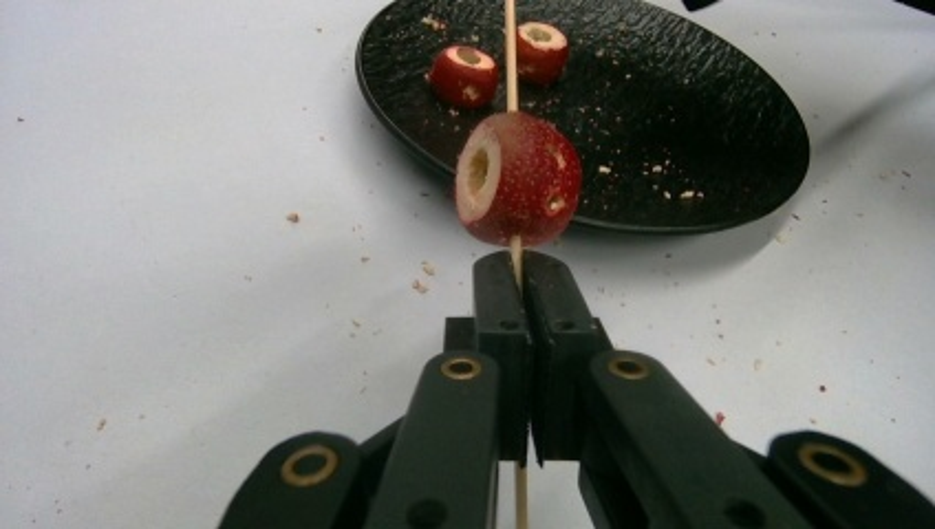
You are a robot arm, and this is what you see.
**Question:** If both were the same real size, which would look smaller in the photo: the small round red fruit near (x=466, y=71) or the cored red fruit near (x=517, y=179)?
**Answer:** The small round red fruit.

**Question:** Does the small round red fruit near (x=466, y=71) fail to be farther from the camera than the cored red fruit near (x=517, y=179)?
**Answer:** No.

